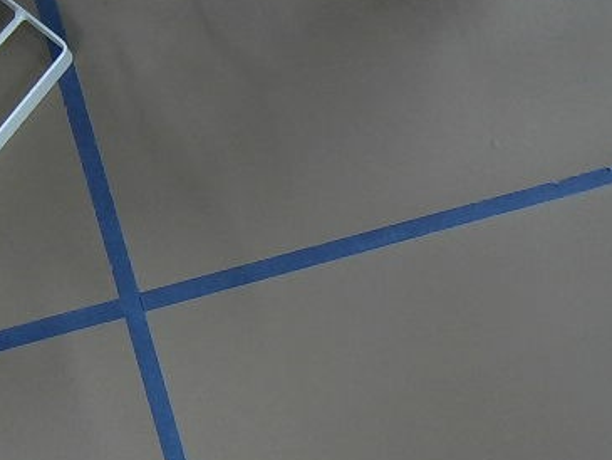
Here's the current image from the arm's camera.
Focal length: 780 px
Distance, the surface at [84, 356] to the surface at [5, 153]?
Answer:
~4.2 in
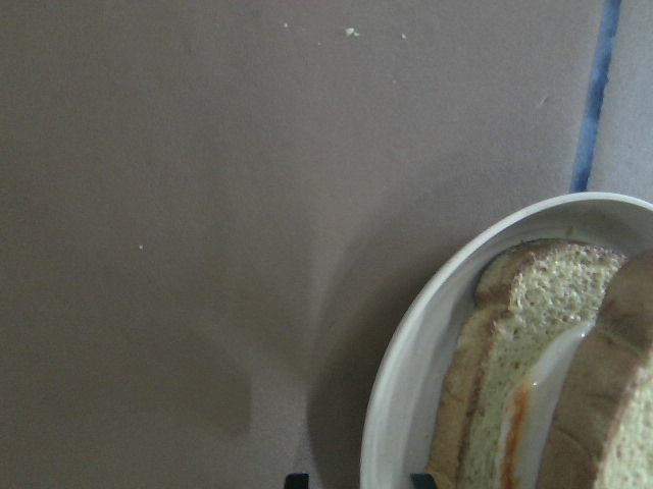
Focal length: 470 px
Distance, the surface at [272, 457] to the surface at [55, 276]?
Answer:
~4.0 in
